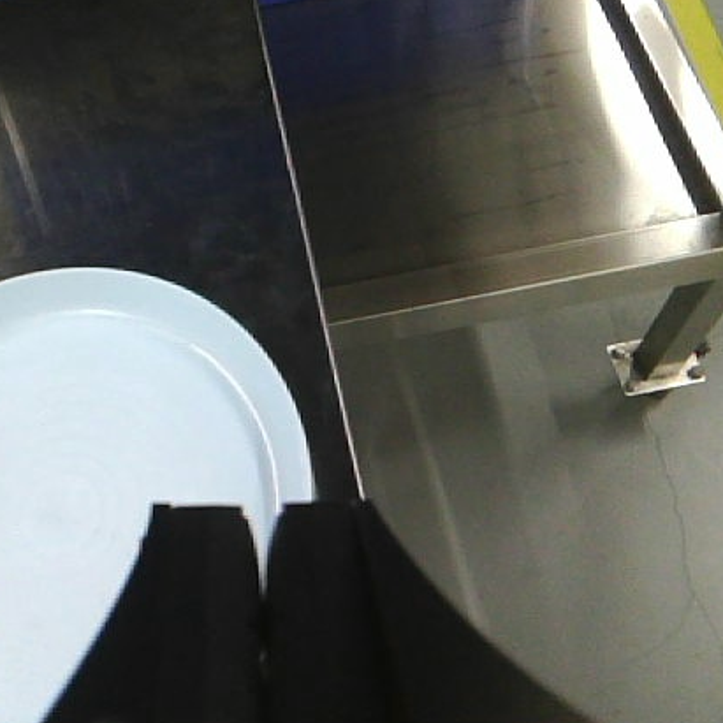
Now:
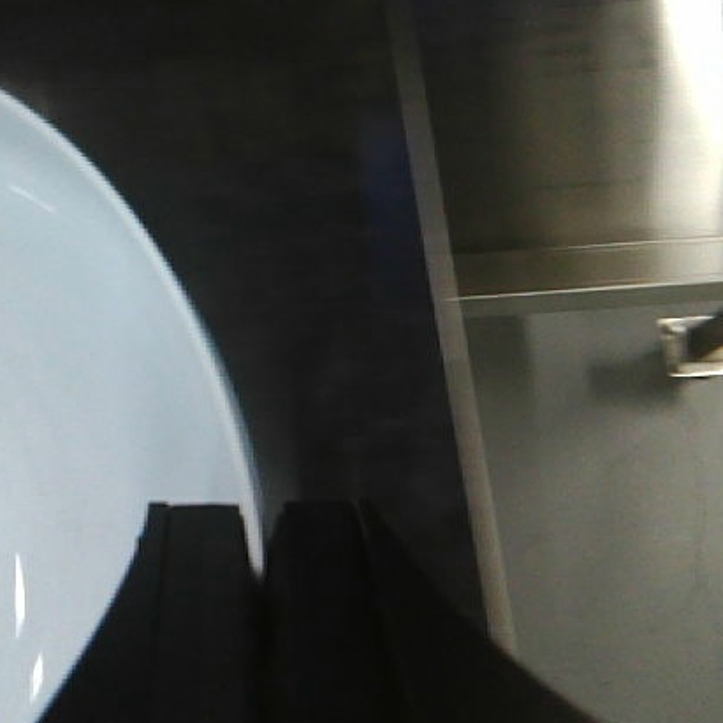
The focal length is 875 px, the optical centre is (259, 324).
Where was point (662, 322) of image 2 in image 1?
[609, 349]
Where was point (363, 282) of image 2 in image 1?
[234, 163]
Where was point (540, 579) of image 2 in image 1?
[537, 610]
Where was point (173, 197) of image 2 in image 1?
[89, 128]
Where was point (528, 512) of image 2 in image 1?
[516, 547]
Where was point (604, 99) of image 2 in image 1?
[502, 140]
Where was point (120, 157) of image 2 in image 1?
[49, 107]
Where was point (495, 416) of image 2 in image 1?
[472, 460]
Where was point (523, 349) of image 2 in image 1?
[489, 395]
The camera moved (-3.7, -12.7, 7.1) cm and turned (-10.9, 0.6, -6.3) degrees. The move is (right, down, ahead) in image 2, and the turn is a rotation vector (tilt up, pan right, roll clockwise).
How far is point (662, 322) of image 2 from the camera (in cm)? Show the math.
In image 1: (609, 349)
Lens distortion: small
With the camera's turn undone = (609, 349) rotated by (10.9, -0.6, 6.3) degrees = (606, 220)
Parallax in y = 220 - 322 = -102 px
Pixels from centre = 220 - 324 = -104 px
Depth = (focal length · move down - pixels from centre · move ahead) / parallax = (875 · (-12.7) - (-104) · 7.1) / (-102) = (-11112.5 - (-738.4)) / (-102) = -10374.1 / (-102) = 101.7 cm
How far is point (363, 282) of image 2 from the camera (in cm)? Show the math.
In image 1: (234, 163)
Lens distortion: small
With the camera's turn undone = (234, 163) rotated by (10.9, -0.6, 6.3) degrees = (251, -20)
Parallax in y = -20 - 282 = -302 px
Pixels from centre = -20 - 324 = -344 px
Depth = (focal length · move down - pixels from centre · move ahead) / parallax = (875 · (-12.7) - (-344) · 7.1) / (-302) = (-11112.5 - (-2442.4)) / (-302) = -8670.1 / (-302) = 28.7 cm
